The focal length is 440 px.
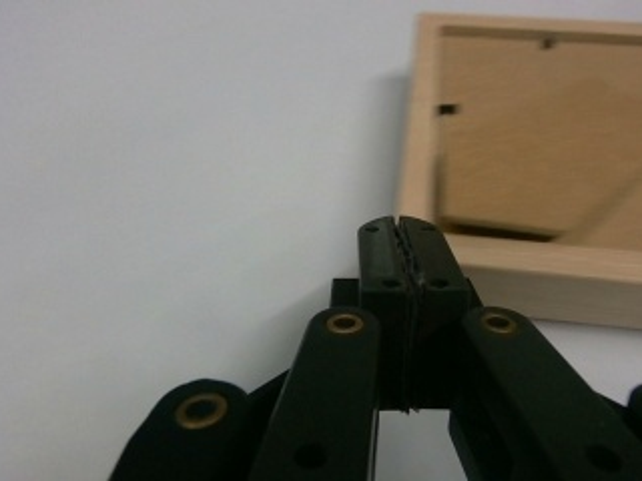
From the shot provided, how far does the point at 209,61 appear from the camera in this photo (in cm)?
22.1

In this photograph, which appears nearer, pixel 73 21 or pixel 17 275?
pixel 17 275

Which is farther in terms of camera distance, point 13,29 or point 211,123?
point 13,29

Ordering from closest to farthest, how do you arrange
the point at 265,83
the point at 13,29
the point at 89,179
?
the point at 89,179
the point at 265,83
the point at 13,29

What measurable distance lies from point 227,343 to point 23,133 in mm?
145

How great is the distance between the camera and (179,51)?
0.752 feet

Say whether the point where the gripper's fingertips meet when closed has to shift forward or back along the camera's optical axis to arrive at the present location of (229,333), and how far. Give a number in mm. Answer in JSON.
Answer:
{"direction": "forward", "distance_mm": 21}

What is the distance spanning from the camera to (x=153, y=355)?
0.132 m

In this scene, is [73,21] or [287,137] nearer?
[287,137]

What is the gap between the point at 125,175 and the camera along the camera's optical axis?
17.9 centimetres

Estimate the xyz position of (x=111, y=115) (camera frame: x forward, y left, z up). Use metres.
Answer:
(0.202, 0.093, 0.056)

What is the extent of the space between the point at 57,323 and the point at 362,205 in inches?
4.17

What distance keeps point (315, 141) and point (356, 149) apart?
0.017m

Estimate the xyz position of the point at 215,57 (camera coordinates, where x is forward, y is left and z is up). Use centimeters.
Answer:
(22.3, 5.2, 9.2)

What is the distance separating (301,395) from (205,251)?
0.104 metres

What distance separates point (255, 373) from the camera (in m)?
0.125

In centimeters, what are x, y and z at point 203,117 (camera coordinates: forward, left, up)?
(19.6, 5.1, 5.4)

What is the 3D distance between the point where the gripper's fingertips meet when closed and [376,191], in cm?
5.5

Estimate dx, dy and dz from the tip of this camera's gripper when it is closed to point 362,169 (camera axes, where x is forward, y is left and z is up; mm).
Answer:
(56, 2, 35)

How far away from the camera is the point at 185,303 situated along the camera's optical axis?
0.141 metres

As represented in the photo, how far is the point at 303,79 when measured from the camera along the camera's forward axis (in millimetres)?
206

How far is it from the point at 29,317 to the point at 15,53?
17.1 centimetres

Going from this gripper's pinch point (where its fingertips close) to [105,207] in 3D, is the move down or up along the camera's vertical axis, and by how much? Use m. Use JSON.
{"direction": "up", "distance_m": 0.020}

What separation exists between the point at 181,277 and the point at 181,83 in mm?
111

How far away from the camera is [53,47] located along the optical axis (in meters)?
0.242

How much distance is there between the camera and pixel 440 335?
0.074 m

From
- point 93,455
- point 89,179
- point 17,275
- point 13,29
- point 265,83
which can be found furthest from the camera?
point 13,29
